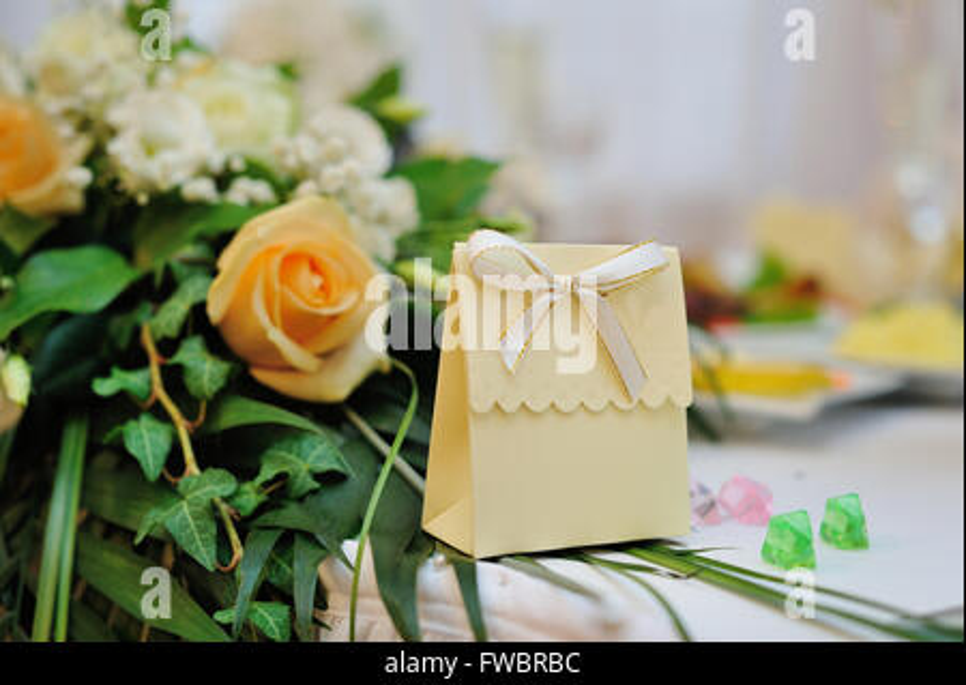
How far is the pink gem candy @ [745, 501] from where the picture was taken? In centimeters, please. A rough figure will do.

approximately 43 cm

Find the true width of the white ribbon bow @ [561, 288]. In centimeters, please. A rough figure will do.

approximately 5 cm

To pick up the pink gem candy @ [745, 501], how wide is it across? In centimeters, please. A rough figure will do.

approximately 2 cm

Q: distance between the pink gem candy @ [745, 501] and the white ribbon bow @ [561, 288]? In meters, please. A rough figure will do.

approximately 0.10 m

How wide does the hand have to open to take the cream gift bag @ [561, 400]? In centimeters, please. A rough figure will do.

approximately 8 cm

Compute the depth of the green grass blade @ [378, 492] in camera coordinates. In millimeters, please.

approximately 414 mm

